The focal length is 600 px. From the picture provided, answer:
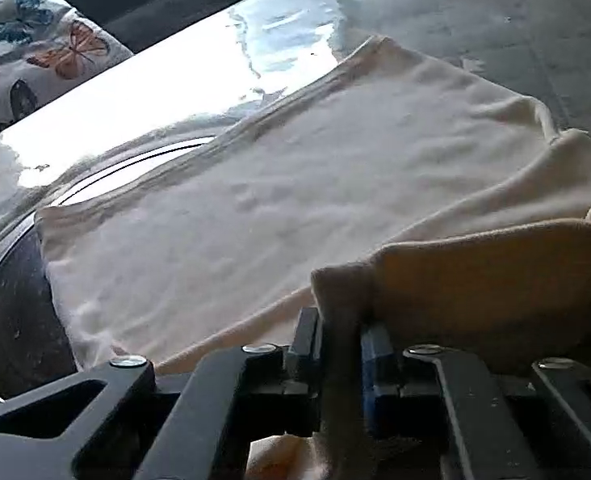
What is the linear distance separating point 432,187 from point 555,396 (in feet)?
0.697

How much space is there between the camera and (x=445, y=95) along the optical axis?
357 mm

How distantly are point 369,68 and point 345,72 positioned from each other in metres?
0.017

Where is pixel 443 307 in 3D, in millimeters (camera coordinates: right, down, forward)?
(40, 19, 159)

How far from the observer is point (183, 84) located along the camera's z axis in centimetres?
51.3

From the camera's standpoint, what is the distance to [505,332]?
0.165 metres

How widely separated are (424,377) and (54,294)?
0.830ft

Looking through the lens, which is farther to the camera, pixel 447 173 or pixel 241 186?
pixel 241 186

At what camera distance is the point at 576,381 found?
0.298 ft

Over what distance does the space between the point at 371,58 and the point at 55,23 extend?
1.386 m

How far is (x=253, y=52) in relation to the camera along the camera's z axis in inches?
20.67

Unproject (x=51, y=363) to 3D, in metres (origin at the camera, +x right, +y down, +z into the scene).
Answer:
(-0.122, 0.063, 0.279)

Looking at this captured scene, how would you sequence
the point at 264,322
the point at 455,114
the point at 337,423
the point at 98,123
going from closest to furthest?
the point at 337,423 → the point at 264,322 → the point at 455,114 → the point at 98,123

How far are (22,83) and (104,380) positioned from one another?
59.21 inches

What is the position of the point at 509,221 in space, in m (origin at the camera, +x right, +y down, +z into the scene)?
(0.085, -0.007, 0.230)

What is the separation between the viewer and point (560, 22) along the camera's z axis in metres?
0.408

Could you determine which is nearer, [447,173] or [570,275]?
[570,275]

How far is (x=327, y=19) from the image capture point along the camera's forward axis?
543 millimetres

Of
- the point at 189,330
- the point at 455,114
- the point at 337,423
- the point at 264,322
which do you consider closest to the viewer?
the point at 337,423

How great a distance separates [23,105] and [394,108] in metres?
1.274

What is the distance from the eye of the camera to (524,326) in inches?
6.49

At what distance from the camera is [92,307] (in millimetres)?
296
